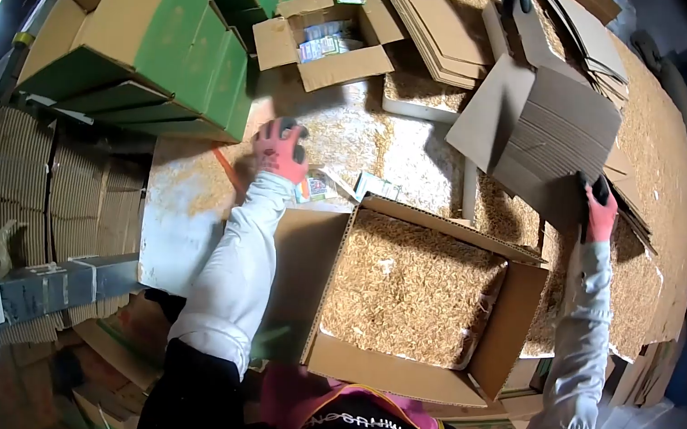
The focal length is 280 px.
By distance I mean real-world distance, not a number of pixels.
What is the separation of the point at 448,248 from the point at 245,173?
0.467 m

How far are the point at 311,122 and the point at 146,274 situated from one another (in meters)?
0.562

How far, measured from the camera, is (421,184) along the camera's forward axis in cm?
57.9

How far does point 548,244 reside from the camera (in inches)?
19.11

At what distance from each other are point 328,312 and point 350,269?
66 mm

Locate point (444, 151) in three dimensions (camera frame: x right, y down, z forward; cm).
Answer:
(22.6, -14.2, 58.1)

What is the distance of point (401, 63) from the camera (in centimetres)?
49.9

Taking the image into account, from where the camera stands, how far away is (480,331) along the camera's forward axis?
1.175ft

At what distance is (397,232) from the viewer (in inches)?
14.68

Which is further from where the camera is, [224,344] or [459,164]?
[459,164]

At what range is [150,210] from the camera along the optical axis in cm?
58.6

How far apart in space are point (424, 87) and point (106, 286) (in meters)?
0.822

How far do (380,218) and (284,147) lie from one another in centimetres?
18.0

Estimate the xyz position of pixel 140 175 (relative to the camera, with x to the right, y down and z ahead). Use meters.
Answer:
(-0.625, -0.132, 0.695)

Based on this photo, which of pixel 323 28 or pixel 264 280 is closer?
pixel 264 280

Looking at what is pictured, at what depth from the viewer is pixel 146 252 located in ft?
1.910

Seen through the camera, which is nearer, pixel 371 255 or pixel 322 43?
pixel 371 255

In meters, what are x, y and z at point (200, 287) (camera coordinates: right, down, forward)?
(-0.166, 0.085, 0.288)

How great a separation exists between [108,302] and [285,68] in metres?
0.874

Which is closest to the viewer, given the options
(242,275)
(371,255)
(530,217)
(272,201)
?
(242,275)

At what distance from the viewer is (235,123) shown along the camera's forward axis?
53.0 cm

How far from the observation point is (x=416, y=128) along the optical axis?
58.5 cm

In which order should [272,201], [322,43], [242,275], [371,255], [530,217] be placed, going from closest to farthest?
[242,275], [371,255], [272,201], [530,217], [322,43]
